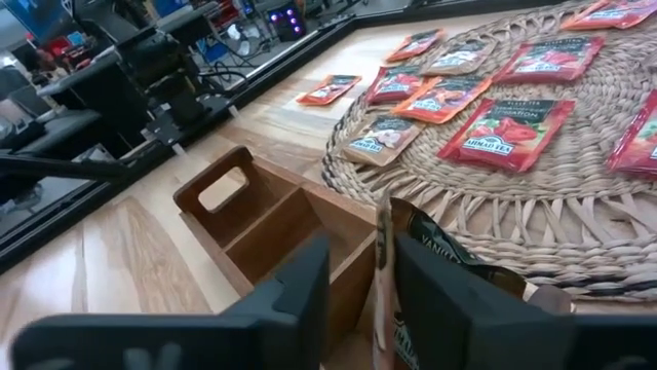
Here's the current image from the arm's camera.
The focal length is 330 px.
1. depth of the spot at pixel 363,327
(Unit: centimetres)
17.4
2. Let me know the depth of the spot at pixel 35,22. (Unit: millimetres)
958
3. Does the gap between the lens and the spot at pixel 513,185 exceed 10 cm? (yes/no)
Yes
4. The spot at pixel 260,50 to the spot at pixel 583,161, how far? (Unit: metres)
4.884
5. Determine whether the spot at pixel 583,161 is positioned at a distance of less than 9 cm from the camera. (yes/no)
No
